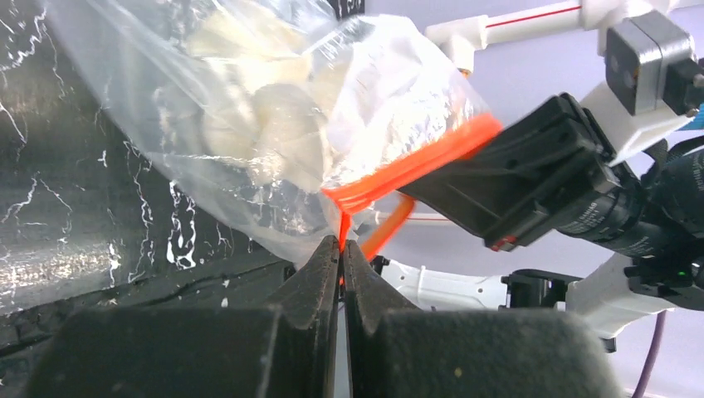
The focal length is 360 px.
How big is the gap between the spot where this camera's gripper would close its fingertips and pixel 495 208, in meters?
0.149

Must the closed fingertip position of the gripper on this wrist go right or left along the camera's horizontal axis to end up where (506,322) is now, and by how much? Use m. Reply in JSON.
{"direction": "right", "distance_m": 0.017}

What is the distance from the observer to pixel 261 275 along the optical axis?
0.563 meters

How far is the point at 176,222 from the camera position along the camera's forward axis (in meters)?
0.428

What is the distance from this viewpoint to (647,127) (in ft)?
0.640

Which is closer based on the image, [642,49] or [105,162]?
[642,49]

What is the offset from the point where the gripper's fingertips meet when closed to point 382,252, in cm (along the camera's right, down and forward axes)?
(9.9, 11.4, 79.6)

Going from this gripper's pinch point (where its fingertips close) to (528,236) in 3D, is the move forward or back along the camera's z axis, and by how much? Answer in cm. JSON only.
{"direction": "forward", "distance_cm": 9.7}

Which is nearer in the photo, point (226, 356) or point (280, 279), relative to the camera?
point (226, 356)

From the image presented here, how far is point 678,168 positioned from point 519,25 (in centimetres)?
20.9

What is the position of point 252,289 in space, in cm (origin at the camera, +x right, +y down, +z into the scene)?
(-14.2, 13.4, 54.9)

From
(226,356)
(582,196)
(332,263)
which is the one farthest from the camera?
(582,196)

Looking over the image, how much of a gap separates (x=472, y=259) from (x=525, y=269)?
12.57 inches

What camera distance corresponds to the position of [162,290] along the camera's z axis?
0.417 meters

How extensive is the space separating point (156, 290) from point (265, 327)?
0.442 meters

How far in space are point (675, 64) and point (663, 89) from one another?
0.54 inches

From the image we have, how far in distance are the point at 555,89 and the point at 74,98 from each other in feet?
2.580

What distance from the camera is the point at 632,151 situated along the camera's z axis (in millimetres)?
205

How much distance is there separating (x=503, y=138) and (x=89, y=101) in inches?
14.64

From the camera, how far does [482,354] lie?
0.031 m

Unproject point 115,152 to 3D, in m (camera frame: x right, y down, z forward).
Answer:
(-0.236, -0.051, 0.365)

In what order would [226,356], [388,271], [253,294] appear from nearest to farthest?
1. [226,356]
2. [253,294]
3. [388,271]

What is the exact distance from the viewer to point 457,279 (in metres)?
0.556

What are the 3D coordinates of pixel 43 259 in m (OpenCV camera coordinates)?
(-0.268, 0.051, 0.314)

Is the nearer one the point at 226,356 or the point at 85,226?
the point at 226,356

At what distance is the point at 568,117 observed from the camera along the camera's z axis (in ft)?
0.720

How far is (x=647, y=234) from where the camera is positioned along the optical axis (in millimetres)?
246
